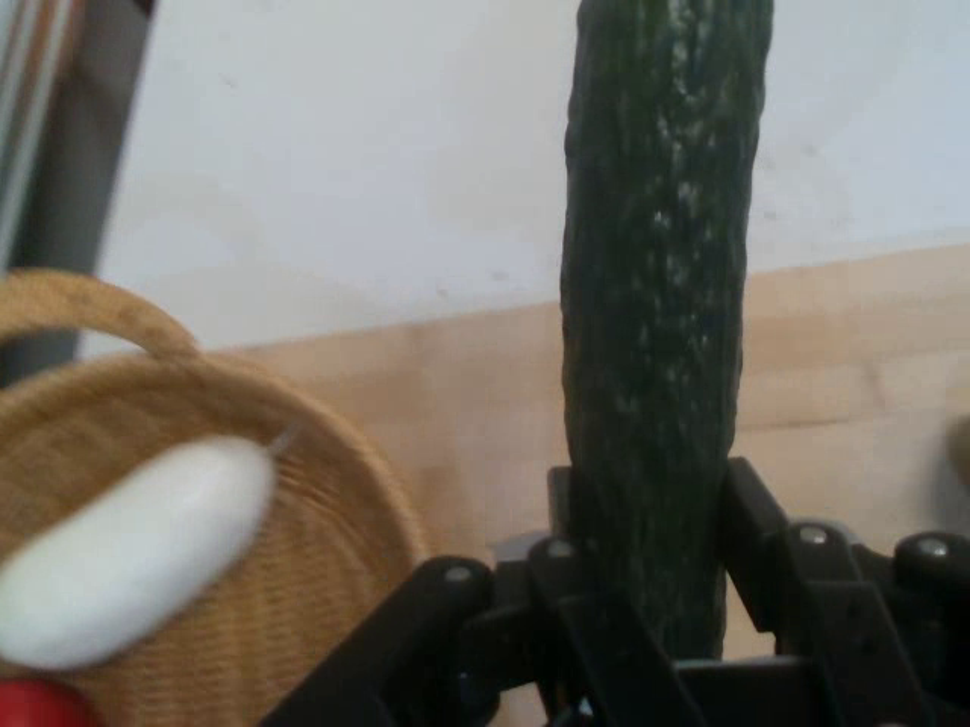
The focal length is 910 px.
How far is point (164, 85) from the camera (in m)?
0.51
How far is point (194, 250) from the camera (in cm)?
47.2
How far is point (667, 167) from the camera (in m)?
0.15
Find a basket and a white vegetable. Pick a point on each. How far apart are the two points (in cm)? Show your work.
Basket: pixel (288, 606), depth ≈ 39.3 cm
White vegetable: pixel (129, 553), depth ≈ 35.6 cm
Offset in the image plane ≈ 6.1 cm
Depth offset = 39.3 − 35.6 = 3.7 cm
Total distance = √(offset in the image plane² + depth offset²) = √(6.1² + 3.7²) = 7.1 cm
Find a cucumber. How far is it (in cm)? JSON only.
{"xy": [660, 303], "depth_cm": 15.2}
